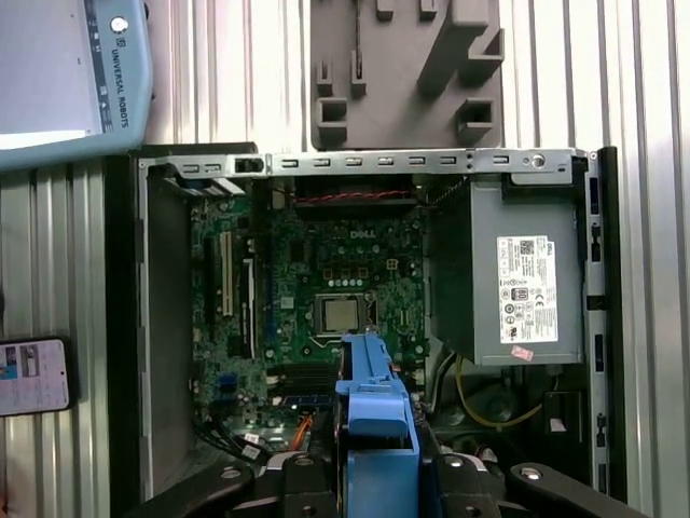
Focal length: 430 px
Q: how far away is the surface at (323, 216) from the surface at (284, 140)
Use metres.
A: Roughly 0.135 m.
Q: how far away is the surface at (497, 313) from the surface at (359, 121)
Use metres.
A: Roughly 0.260 m.
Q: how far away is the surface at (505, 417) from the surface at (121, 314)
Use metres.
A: Roughly 0.384 m.
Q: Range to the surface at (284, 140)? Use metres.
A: Estimated at 0.463 m.
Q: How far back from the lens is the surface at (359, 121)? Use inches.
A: The depth is 18.1 in.
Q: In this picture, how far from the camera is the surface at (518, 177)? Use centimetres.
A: It's 30.0 cm away.
